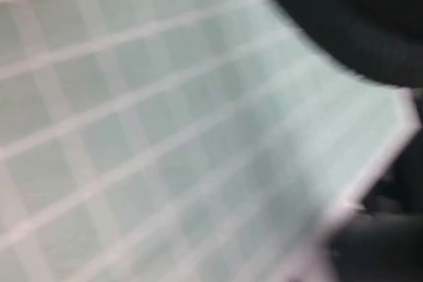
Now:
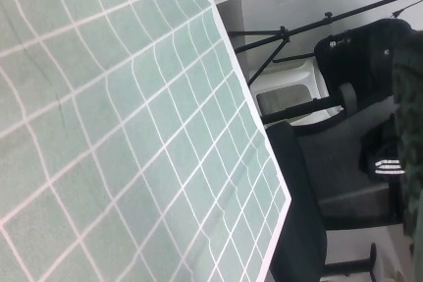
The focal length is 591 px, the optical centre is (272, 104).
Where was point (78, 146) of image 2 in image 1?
[221, 0]
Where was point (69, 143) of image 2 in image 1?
out of view
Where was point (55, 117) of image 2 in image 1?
out of view
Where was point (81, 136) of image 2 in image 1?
out of view
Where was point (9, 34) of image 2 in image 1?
out of view
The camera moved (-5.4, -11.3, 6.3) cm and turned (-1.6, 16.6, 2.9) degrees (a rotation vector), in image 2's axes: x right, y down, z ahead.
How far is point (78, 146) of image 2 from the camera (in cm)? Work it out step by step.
Match in image 1: (221, 0)
Lens distortion: small
With the camera's turn undone = (221, 0) rotated by (1.6, -16.6, -2.9) degrees = (32, -18)
Shift in y = -18 - 146 = -164 px
Pixels from centre = -18 - 104 = -122 px
Depth = (focal length * move down - pixels from centre * move ahead) / shift = (591 * (-11.3) - (-122) * 6.3) / (-164) = (-6678.3 - (-768.6)) / (-164) = -5909.7 / (-164) = 36.0 cm
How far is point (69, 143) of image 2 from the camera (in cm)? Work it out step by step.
Match in image 1: out of view, so can't triangulate
Estimated depth ≈ 35.5 cm
